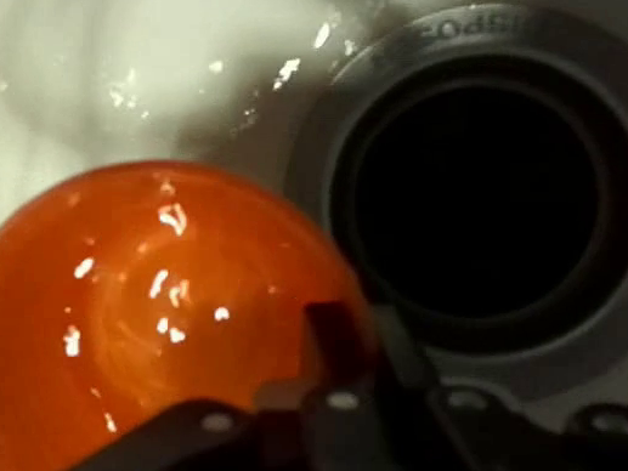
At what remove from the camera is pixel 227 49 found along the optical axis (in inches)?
10.51

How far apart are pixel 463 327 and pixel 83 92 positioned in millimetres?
134

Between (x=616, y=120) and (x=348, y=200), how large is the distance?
0.250ft

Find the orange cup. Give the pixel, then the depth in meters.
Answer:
(154, 300), 0.206 meters

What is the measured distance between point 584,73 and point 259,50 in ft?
0.297

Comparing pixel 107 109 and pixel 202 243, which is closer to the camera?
pixel 202 243

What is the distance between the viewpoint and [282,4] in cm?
26.5

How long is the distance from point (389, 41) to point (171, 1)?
2.57 inches

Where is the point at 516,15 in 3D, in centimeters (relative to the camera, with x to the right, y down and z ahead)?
(5.5, -6.1, 26.1)

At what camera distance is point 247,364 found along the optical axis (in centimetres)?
20.7

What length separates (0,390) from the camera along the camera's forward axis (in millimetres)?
184

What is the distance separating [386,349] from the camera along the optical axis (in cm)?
15.1

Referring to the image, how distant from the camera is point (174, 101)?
0.269 metres

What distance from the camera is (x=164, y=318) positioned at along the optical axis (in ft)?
0.676

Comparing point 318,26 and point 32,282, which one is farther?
point 318,26

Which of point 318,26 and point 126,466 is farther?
point 318,26

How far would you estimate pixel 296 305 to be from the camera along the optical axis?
20.3cm

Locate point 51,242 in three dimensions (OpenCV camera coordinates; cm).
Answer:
(-5.7, 0.1, 18.9)
